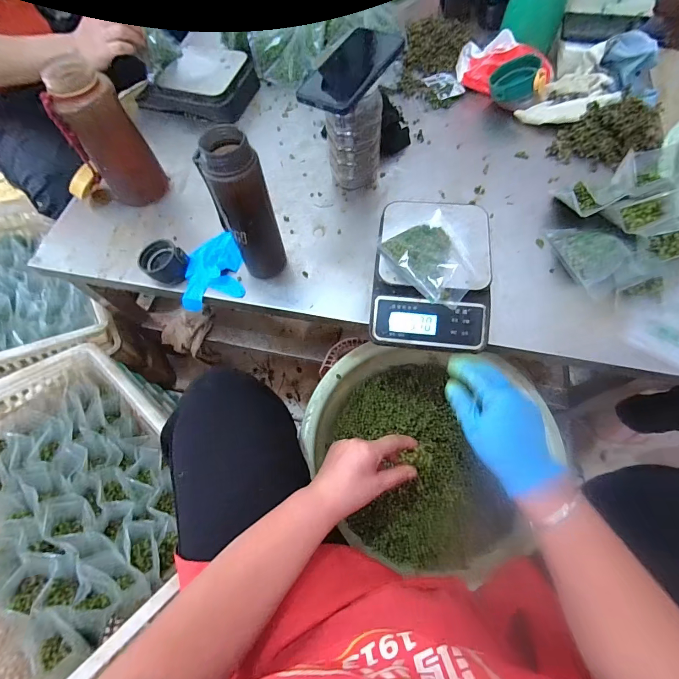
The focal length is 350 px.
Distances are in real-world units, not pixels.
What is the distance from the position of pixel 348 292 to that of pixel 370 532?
1.186ft

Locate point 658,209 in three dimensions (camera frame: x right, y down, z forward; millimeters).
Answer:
(441, -179, 486)

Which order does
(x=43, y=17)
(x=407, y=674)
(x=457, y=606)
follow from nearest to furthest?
(x=407, y=674) → (x=457, y=606) → (x=43, y=17)

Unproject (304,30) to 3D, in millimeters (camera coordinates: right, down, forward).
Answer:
(-67, -596, 679)

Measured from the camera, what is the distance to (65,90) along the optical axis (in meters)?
0.462

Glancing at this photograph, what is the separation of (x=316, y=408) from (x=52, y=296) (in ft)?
2.136

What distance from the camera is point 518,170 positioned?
598 millimetres

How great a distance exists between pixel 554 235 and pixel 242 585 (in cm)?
59.5

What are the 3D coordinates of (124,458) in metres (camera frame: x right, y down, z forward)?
(-0.367, 0.203, 0.600)

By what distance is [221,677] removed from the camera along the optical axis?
0.279 metres

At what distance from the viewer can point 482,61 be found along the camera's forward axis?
65.2 cm

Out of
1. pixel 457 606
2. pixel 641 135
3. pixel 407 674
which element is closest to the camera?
pixel 407 674

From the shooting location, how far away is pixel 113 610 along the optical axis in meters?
0.471

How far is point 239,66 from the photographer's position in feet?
2.215

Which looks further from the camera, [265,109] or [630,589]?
[265,109]

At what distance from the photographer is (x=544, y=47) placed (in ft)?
2.188

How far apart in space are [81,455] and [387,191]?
660 millimetres

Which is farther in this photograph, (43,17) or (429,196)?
(43,17)

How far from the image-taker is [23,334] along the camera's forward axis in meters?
0.706

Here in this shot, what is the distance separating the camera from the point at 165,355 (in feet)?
3.125

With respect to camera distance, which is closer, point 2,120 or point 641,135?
point 641,135

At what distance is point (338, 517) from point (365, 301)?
0.913 ft

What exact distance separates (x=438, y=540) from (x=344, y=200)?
1.788ft
